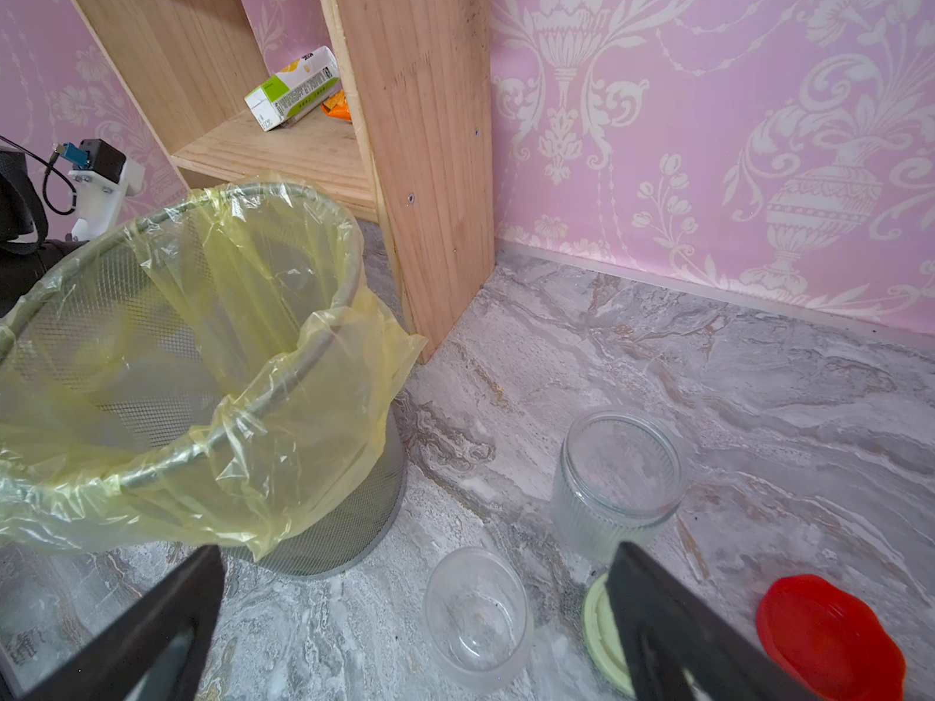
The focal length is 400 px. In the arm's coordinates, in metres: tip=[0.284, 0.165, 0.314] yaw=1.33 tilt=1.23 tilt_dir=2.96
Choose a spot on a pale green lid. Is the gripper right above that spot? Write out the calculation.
Pale green lid: pixel (599, 632)
Going straight down, the gripper lands at: (474, 691)
Error right in the image ≈ 0.103 m
Error up in the image ≈ 0.034 m
Image right, in the arm's axes = (cos(yaw), sin(yaw)) = (cos(1.33), sin(1.33)) = (0.238, 0.971)
Image up, in the arm's axes = (-sin(yaw), cos(yaw)) = (-0.971, 0.238)
Move = error right × image right + error up × image up = 0.103 × (0.238, 0.971) + 0.034 × (-0.971, 0.238) = (-0.009, 0.108) m
Target = tip + move = (0.284, 0.165) + (-0.009, 0.108) = (0.275, 0.273) m
Distance to move = √((-0.009)² + 0.108²) = 0.108 m
Lined up (within 0.02 m)? 0.108 ≥ 0.02, so no
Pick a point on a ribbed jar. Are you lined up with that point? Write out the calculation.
Ribbed jar: pixel (616, 479)
Going straight down, the gripper lands at: (474, 691)
Error right in the image ≈ 0.112 m
Error up in the image ≈ 0.094 m
Image right, in the arm's axes = (cos(yaw), sin(yaw)) = (cos(1.33), sin(1.33)) = (0.238, 0.971)
Image up, in the arm's axes = (-sin(yaw), cos(yaw)) = (-0.971, 0.238)
Move = error right × image right + error up × image up = 0.112 × (0.238, 0.971) + 0.094 × (-0.971, 0.238) = (-0.065, 0.131) m
Target = tip + move = (0.284, 0.165) + (-0.065, 0.131) = (0.219, 0.296) m
Distance to move = √((-0.065)² + 0.131²) = 0.146 m
Lined up (within 0.02 m)? 0.146 ≥ 0.02, so no
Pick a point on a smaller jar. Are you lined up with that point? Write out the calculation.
Smaller jar: pixel (478, 611)
Going straight down, the gripper lands at: (474, 691)
Error right in the image ≈ 0.009 m
Error up in the image ≈ 0.051 m
Image right, in the arm's axes = (cos(yaw), sin(yaw)) = (cos(1.33), sin(1.33)) = (0.238, 0.971)
Image up, in the arm's axes = (-sin(yaw), cos(yaw)) = (-0.971, 0.238)
Move = error right × image right + error up × image up = 0.009 × (0.238, 0.971) + 0.051 × (-0.971, 0.238) = (-0.047, 0.021) m
Target = tip + move = (0.284, 0.165) + (-0.047, 0.021) = (0.237, 0.186) m
Distance to move = √((-0.047)² + 0.021²) = 0.051 m
Lined up (within 0.02 m)? 0.051 ≥ 0.02, so no
